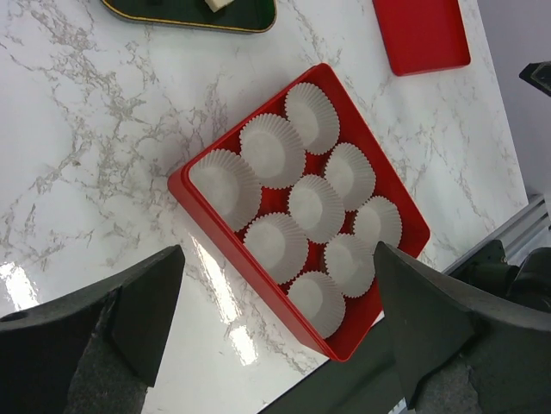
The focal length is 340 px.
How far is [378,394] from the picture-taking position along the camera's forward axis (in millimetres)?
437

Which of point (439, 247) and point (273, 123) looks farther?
point (439, 247)

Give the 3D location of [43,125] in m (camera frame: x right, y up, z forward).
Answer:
(-0.197, 0.069, 0.277)

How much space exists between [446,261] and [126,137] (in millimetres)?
483

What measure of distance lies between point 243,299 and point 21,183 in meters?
0.22

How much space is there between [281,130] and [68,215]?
0.21 meters

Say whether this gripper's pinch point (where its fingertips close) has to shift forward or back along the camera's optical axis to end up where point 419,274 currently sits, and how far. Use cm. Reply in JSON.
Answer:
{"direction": "back", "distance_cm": 4.1}

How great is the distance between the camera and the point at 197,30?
0.35 m

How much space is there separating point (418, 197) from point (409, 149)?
7.3 cm

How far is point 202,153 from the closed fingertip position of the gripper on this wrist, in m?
0.16

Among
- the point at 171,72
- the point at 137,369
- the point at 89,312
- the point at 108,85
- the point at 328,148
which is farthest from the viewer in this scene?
the point at 328,148

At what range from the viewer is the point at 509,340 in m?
0.06

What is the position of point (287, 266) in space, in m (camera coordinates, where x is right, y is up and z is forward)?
(0.008, -0.059, 0.350)

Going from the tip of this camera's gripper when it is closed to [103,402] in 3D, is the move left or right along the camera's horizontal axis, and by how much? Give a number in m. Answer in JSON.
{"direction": "left", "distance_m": 0.043}

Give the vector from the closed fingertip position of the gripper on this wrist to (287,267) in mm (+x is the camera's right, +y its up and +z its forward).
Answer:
(9, -42, 201)

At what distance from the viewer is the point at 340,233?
0.40 metres

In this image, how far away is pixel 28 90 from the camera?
0.27 m

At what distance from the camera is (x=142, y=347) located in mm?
106

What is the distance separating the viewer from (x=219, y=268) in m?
0.35

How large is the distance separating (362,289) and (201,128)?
0.832ft

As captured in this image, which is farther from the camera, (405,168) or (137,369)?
(405,168)

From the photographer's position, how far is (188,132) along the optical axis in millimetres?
338

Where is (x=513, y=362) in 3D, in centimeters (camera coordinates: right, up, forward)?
(4.3, -2.9, 6.2)

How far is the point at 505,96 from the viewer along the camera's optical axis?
0.68 metres

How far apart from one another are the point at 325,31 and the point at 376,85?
0.338ft

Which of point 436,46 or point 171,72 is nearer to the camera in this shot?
point 171,72

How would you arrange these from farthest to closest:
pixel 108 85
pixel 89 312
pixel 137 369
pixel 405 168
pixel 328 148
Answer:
pixel 405 168 > pixel 328 148 > pixel 108 85 > pixel 137 369 > pixel 89 312
